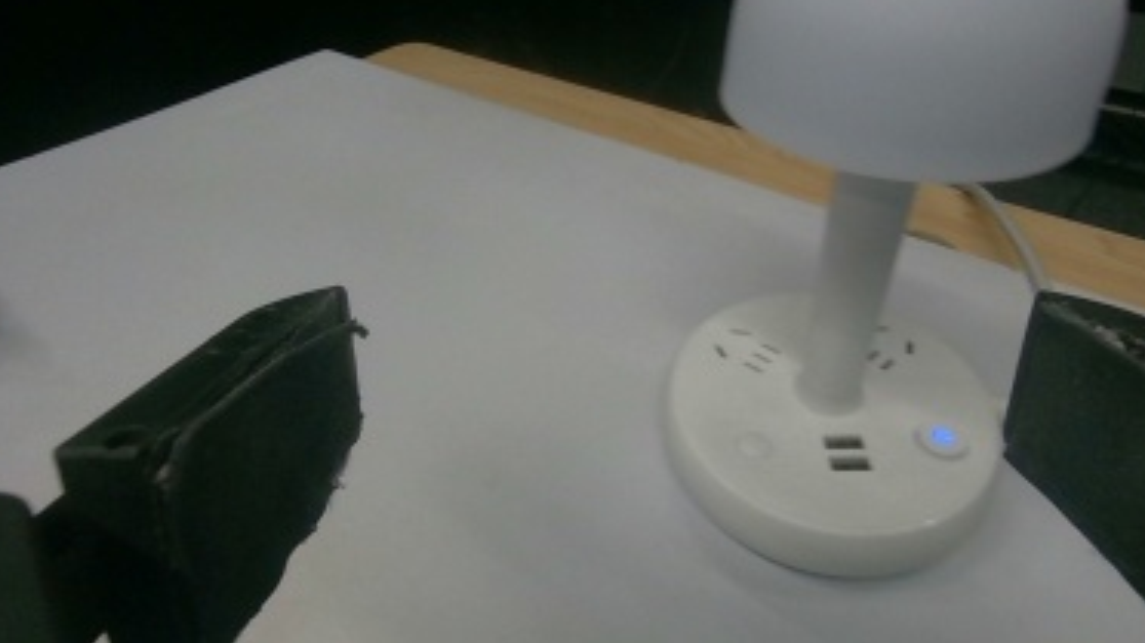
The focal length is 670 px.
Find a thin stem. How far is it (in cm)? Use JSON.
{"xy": [851, 290], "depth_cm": 20.4}
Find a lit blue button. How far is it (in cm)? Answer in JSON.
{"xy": [940, 441], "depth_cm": 22.3}
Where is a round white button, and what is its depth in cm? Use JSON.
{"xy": [752, 447], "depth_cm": 22.7}
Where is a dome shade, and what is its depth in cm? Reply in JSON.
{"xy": [921, 32], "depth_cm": 13.7}
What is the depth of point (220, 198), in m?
0.426
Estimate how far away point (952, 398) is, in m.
0.240
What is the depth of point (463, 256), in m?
0.368
